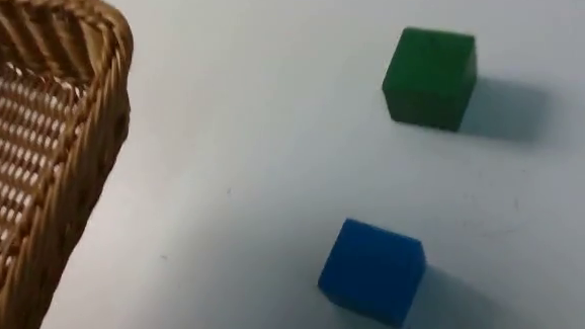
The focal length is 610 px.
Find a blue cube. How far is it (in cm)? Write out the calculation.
Position in the image: (374, 268)
Edge pixels: (330, 253), (416, 288)
Size in pixels = √((416 − 330)² + (288 − 253)²) = 93 px
Physical size ≈ 6.0 cm
Depth = focal length × physical size / size in pixels = 610 × 6.0 / 93 = 39.4 cm
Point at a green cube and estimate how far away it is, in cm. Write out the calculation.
Position in the image: (430, 78)
Edge pixels: (388, 70), (474, 85)
Size in pixels = √((474 − 388)² + (85 − 70)²) = 87 px
Physical size ≈ 6.5 cm
Depth = focal length × physical size / size in pixels = 610 × 6.5 / 87 = 45.6 cm
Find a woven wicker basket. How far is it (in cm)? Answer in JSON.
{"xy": [32, 64], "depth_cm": 35.0}
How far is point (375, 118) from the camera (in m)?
0.476
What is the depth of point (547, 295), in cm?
39.2
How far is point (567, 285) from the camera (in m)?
0.390
